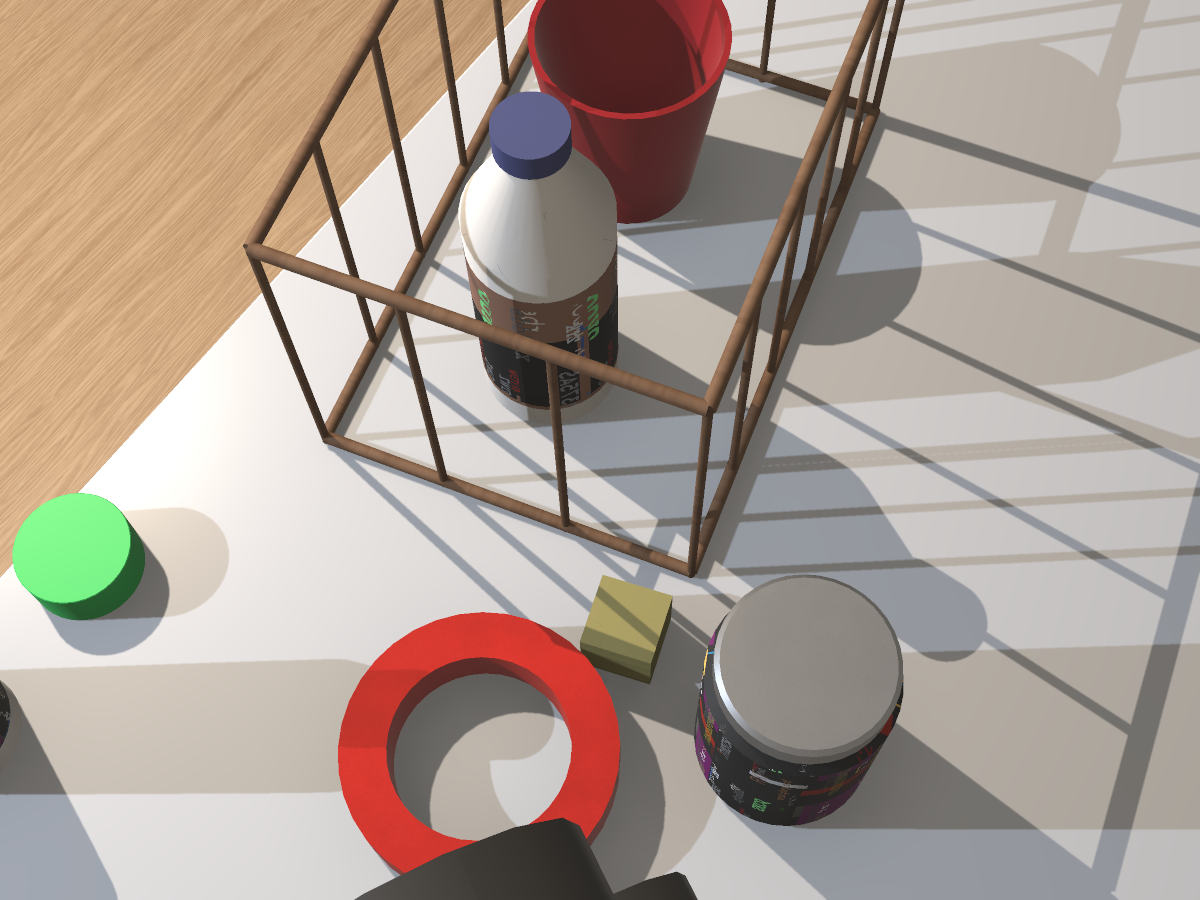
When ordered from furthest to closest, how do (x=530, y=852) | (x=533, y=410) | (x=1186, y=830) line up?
(x=533, y=410) → (x=1186, y=830) → (x=530, y=852)

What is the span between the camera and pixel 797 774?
23.12 inches

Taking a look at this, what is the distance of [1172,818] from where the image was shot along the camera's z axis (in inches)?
26.49

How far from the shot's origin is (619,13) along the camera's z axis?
75.7 cm

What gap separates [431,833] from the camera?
25.62 inches

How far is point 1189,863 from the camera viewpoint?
2.183 ft

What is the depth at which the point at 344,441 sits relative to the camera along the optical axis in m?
0.742

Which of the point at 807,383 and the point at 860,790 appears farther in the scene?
the point at 807,383

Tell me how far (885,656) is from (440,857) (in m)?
0.291

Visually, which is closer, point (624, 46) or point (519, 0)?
point (624, 46)

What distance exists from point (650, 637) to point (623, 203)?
0.717 ft

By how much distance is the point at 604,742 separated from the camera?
665 millimetres

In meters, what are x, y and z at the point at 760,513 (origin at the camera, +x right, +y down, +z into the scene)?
(0.072, 0.029, 0.731)

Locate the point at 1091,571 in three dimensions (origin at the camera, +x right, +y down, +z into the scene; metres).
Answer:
(0.217, 0.054, 0.718)

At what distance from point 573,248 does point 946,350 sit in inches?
8.78

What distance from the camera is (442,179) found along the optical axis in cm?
80.7

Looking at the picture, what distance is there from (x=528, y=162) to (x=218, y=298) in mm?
1095
